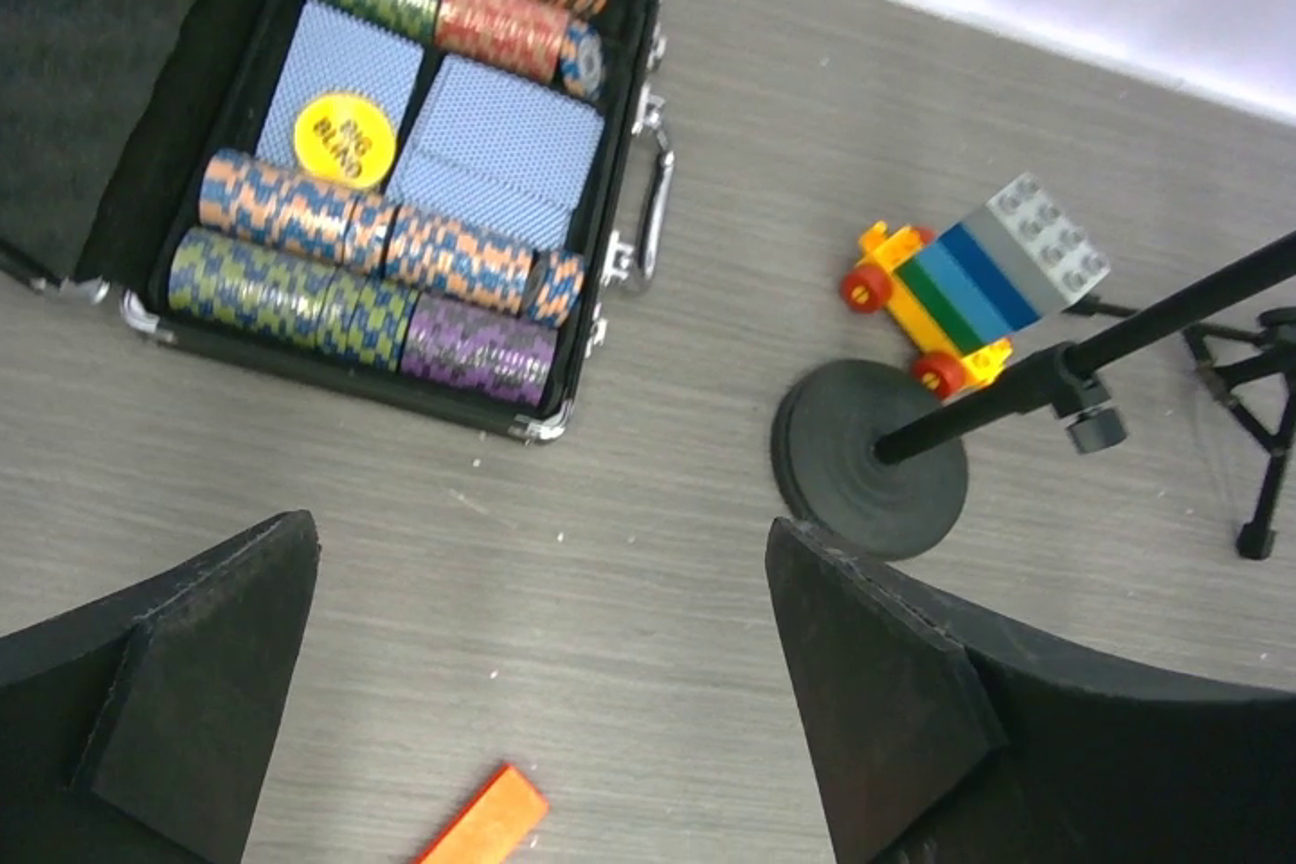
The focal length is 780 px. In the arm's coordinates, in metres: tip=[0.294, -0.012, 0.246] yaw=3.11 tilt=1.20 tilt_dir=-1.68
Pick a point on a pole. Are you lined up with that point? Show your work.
Pole: pixel (947, 422)
Where the gripper would land if lowered vertically: (439, 622)
Offset right in the image ~ 0.223 m
Offset up in the image ~ 0.089 m
Image right, in the arm's axes = (cos(yaw), sin(yaw)) = (cos(3.11), sin(3.11)) = (-1.000, 0.032)
Image up, in the arm's axes = (-sin(yaw), cos(yaw)) = (-0.032, -1.000)
Move = offset right * image right + offset up * image up = 0.223 * (-1.000, 0.032) + 0.089 * (-0.032, -1.000) = (-0.226, -0.082) m
Target = tip + move = (0.294, -0.012) + (-0.226, -0.082) = (0.068, -0.094) m
Distance to move = sqrt((-0.226)**2 + (-0.082)**2) = 0.240 m
Lined up (within 0.02 m)? 0.240 >= 0.02, so no
